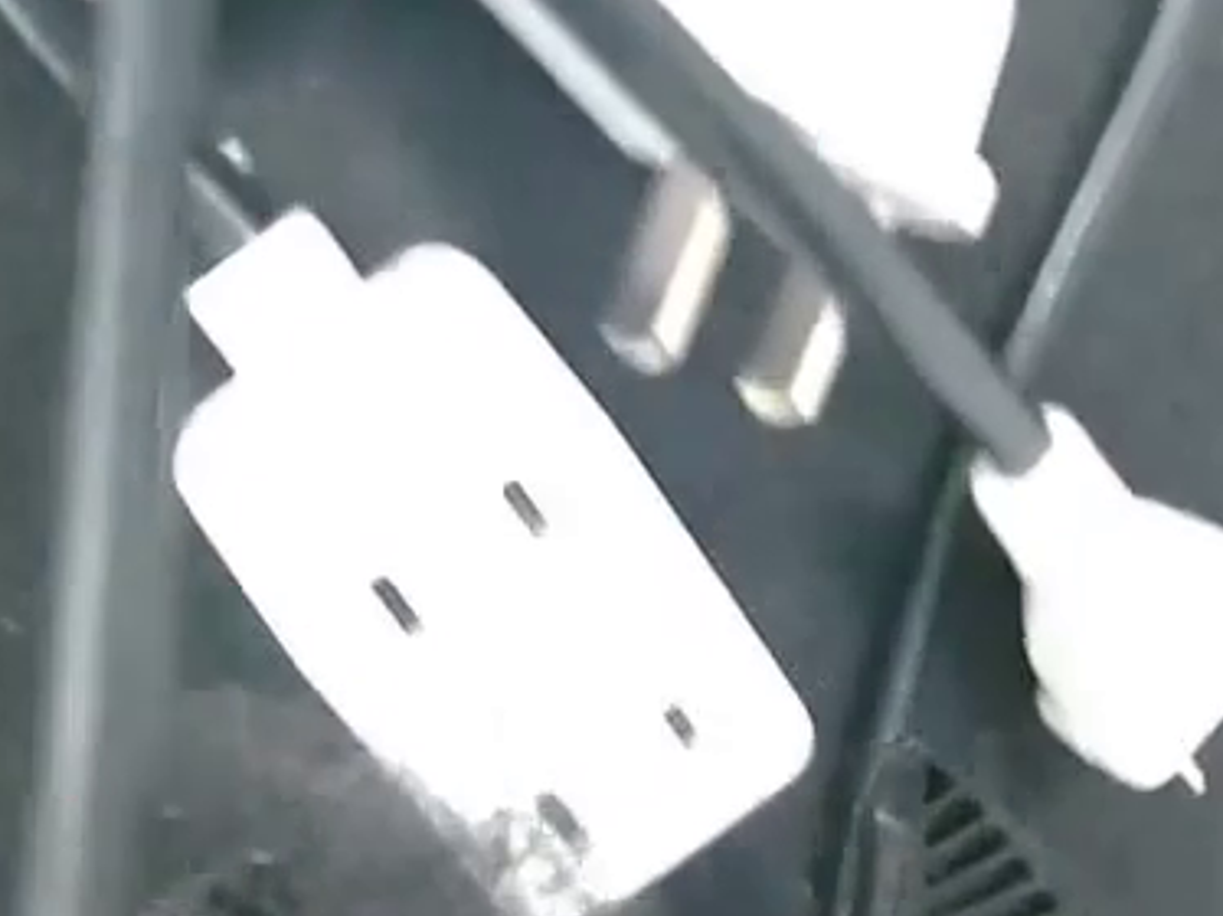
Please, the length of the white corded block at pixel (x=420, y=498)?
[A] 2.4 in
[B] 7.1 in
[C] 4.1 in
[A] 2.4 in

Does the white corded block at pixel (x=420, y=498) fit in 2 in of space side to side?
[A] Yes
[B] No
[A] Yes

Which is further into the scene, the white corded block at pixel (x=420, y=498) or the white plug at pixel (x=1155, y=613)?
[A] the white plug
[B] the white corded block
[A] the white plug

